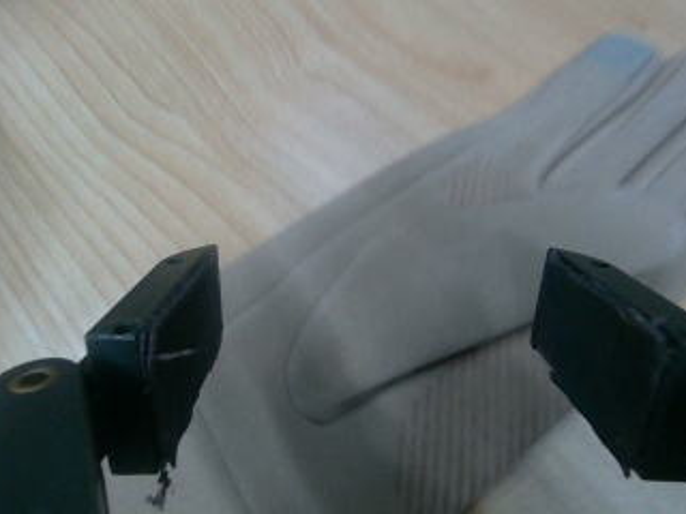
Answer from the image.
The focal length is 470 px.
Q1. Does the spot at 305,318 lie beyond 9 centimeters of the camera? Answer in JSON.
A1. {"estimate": true}

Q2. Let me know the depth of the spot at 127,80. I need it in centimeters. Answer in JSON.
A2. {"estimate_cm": 17.3}

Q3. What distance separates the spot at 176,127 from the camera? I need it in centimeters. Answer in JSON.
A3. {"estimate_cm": 16.4}

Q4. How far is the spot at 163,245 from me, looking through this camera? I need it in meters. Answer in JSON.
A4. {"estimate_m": 0.146}

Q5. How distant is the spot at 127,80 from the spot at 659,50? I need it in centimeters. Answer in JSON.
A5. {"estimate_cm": 19.9}

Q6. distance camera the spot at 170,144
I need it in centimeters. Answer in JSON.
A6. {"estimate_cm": 16.1}

